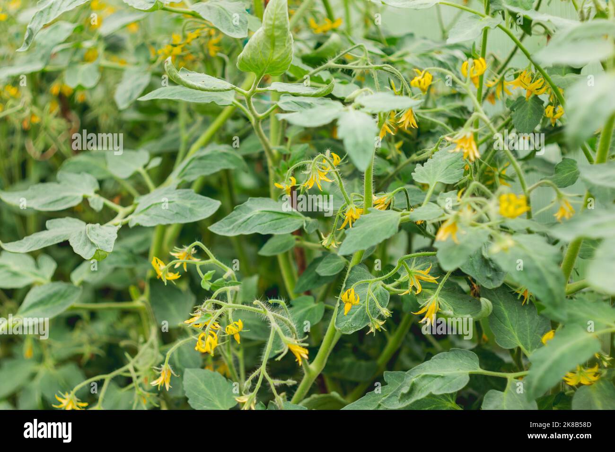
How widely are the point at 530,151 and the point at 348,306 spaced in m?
0.43

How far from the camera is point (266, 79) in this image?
0.77 metres

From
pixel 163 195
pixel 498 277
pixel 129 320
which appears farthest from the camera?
pixel 129 320

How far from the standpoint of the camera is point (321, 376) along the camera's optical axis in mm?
713

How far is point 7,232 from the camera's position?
1.12m

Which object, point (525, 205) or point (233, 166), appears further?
point (233, 166)

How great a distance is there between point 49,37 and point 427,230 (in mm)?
596

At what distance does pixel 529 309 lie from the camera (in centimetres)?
53

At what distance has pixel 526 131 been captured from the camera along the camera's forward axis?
553 millimetres

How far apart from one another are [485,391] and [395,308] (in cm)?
16

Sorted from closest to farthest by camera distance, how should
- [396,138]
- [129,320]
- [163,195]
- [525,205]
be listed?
[525,205] < [163,195] < [396,138] < [129,320]

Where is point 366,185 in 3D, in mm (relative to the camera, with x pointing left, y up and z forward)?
(-59, 40, 498)

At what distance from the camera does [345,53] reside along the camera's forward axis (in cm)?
55

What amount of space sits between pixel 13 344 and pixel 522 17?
1.14 meters

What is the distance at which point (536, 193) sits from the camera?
84 cm

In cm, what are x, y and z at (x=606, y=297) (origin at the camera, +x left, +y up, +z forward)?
(-34, -8, 57)

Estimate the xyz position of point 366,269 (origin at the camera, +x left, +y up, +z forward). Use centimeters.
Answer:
(-6, -5, 54)

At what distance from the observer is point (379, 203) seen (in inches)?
20.7

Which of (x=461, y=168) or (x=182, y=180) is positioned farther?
(x=182, y=180)

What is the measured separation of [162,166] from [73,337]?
37 centimetres

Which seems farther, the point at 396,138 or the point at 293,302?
the point at 396,138

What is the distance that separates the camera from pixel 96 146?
0.93m

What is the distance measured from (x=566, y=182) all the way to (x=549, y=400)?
0.74ft
